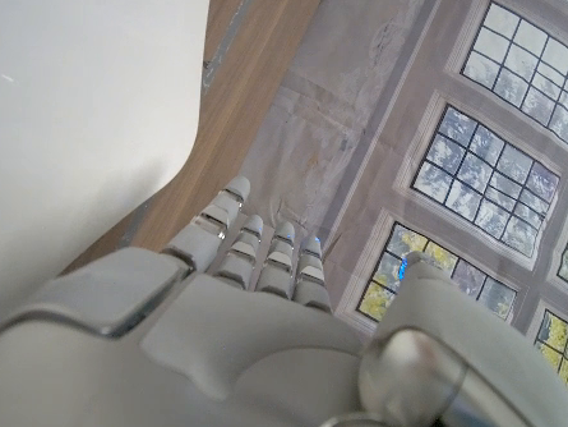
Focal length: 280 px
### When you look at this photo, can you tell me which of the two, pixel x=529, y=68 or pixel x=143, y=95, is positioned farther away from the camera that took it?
pixel x=529, y=68

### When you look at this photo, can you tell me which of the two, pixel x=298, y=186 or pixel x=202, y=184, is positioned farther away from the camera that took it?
pixel x=298, y=186

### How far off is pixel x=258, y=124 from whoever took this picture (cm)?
51.8

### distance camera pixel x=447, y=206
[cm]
52.2

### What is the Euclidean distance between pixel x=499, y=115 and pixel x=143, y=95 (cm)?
64.0

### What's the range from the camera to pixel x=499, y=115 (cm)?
54.7

